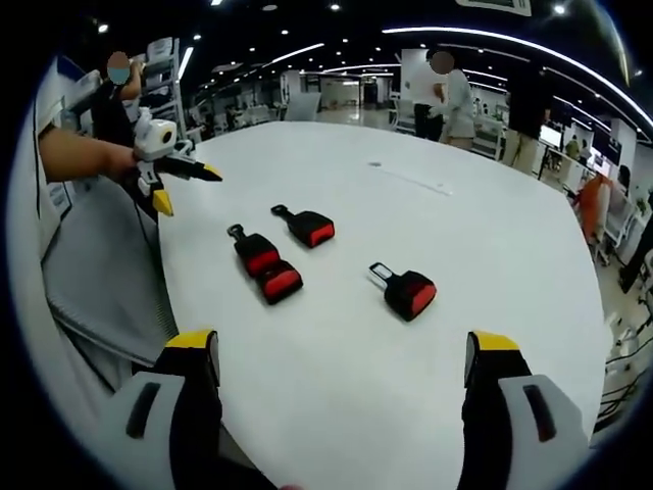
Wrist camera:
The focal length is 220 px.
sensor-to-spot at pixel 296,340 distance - 0.22 m
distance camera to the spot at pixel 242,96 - 5.26 m
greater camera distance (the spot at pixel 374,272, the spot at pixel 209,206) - the spot at pixel 209,206
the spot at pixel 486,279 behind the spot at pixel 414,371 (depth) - 0.09 m
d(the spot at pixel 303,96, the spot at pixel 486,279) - 2.06 m
